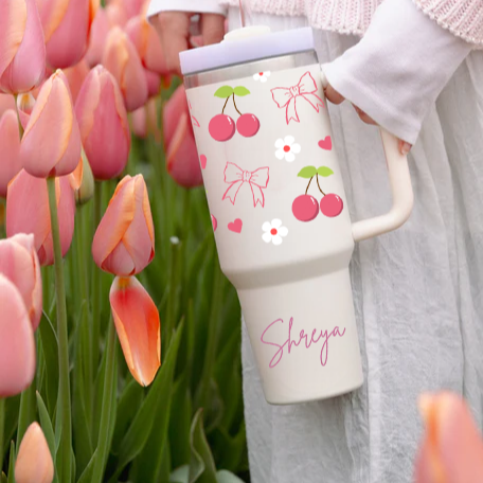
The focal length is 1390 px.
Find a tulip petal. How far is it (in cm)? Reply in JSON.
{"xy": [137, 327], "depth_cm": 89.2}
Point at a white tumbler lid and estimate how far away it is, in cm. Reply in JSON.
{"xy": [246, 48], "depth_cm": 95.7}
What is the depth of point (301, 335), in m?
0.982
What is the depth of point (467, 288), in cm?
108.5
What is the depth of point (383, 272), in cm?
107.0
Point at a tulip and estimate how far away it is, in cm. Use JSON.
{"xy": [103, 124], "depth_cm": 102.4}
